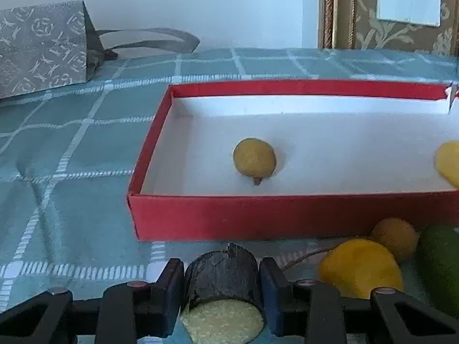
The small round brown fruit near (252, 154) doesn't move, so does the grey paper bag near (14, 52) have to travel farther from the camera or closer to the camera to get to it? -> closer
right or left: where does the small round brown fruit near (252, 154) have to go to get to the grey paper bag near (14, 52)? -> left
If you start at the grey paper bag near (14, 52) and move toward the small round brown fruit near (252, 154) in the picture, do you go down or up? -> down
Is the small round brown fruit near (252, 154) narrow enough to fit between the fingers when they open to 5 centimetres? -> yep
